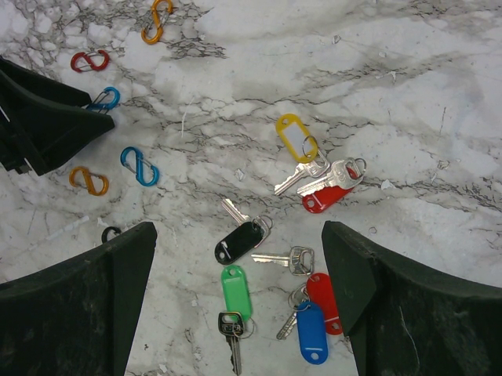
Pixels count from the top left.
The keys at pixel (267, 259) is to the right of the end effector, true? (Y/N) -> Y
